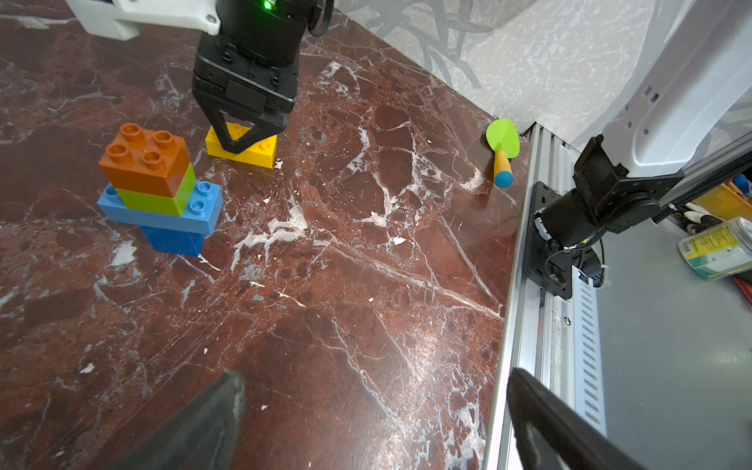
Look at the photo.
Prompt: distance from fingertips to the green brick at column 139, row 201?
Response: About 18.0cm straight-line.

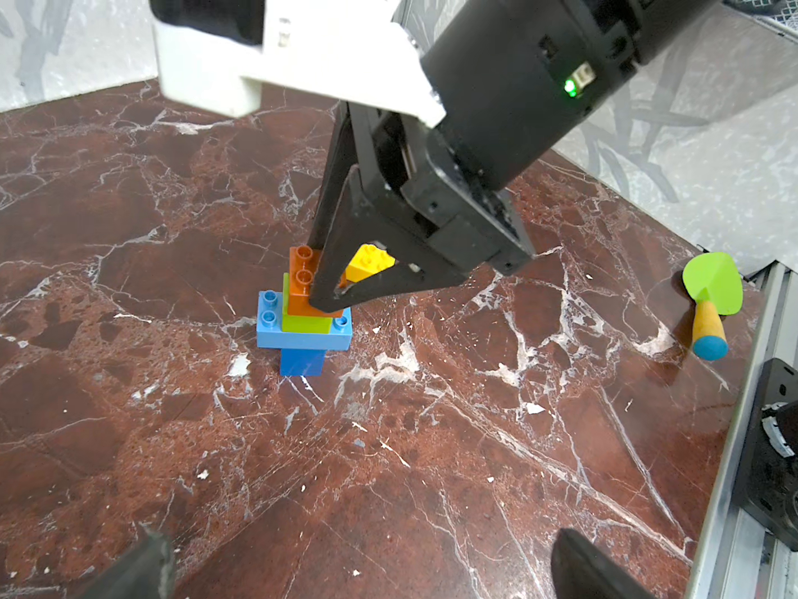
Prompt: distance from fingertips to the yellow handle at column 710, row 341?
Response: About 43.3cm straight-line.

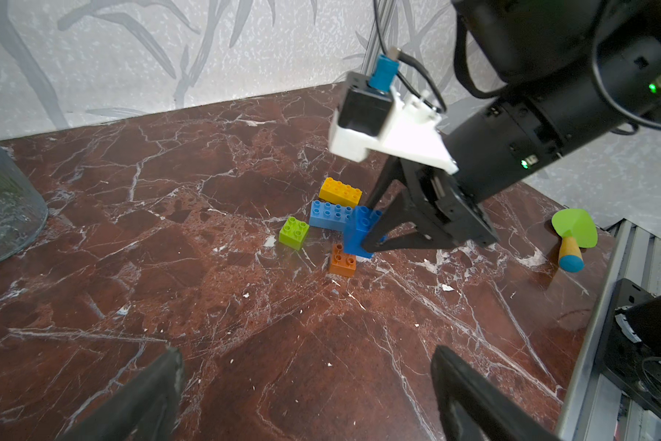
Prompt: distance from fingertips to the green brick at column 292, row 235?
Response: About 23.6cm straight-line.

